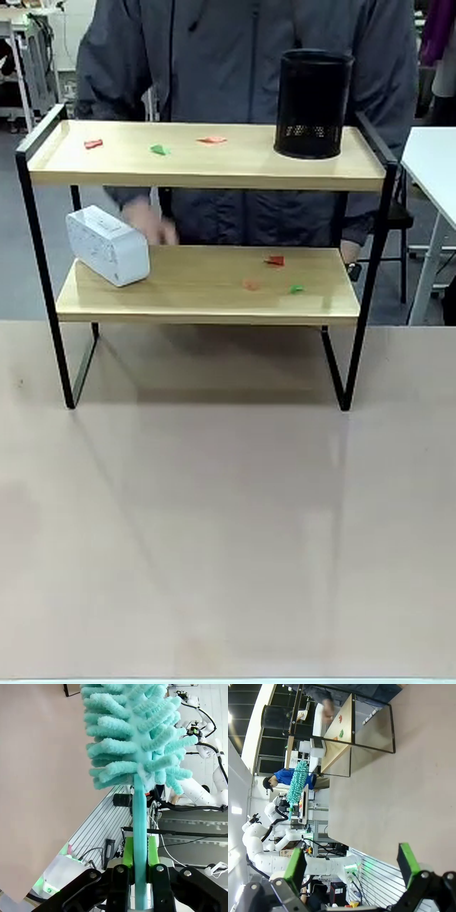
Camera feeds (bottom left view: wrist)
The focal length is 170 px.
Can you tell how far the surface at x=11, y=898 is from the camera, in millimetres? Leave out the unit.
286
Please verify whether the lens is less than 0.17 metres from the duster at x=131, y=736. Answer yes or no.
Yes.
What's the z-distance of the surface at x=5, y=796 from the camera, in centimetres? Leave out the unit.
29.5
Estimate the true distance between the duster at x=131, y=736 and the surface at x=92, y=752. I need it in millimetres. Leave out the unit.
28
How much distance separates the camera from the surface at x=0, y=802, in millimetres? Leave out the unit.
286
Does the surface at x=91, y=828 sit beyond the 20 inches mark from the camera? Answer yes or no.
Yes.
